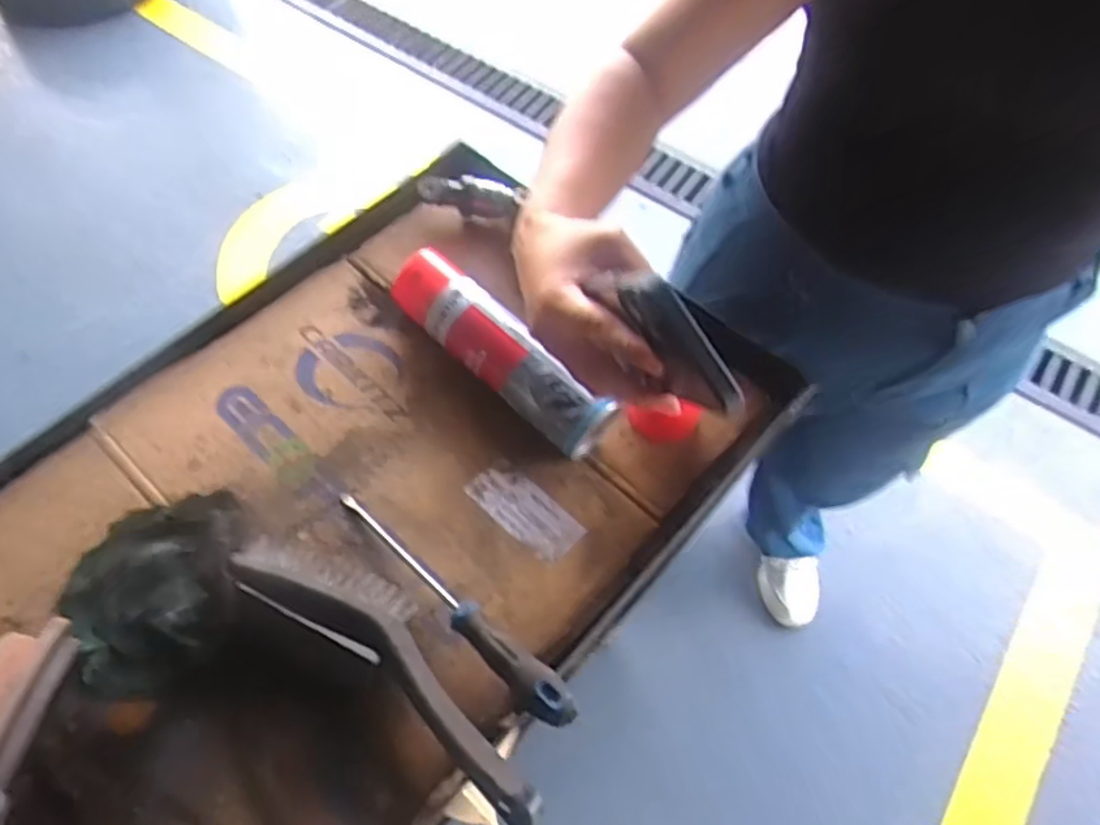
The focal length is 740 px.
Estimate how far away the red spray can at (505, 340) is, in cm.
68.1
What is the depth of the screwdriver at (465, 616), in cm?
57.8
